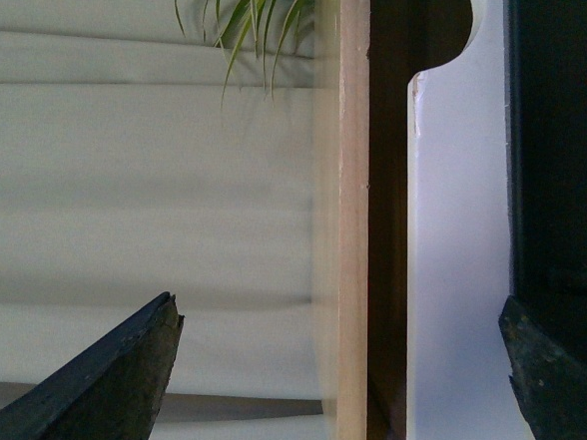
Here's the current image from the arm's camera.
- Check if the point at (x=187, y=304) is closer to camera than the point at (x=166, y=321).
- No.
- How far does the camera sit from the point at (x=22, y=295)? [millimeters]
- About 406 mm.
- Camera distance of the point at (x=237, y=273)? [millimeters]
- About 425 mm.
